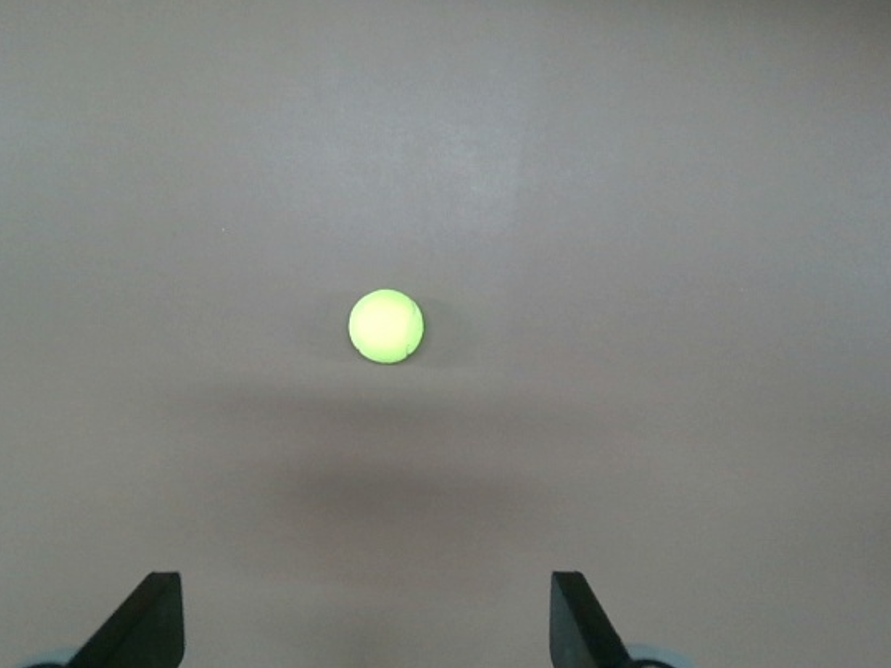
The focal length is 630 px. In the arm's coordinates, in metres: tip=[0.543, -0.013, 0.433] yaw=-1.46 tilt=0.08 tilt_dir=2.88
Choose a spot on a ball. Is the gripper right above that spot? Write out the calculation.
Ball: at (385, 324)
Spot straight below the gripper: (409, 343)
Offset right in the image ≈ -0.020 m
Offset up in the image ≈ 0.019 m
Image right, in the arm's axes = (cos(yaw), sin(yaw)) = (cos(-1.46), sin(-1.46)) = (0.111, -0.994)
Image up, in the arm's axes = (-sin(yaw), cos(yaw)) = (0.994, 0.111)
Move = offset right × image right + offset up × image up = -0.020 × (0.111, -0.994) + 0.019 × (0.994, 0.111) = (0.017, 0.022) m
Goal = tip + move = (0.543, -0.013) + (0.017, 0.022) = (0.560, 0.009) m
Distance to move = √(0.017² + 0.022²) = 0.028 m
Lined up (within 0.02 m)? 0.028 ≥ 0.02, so no
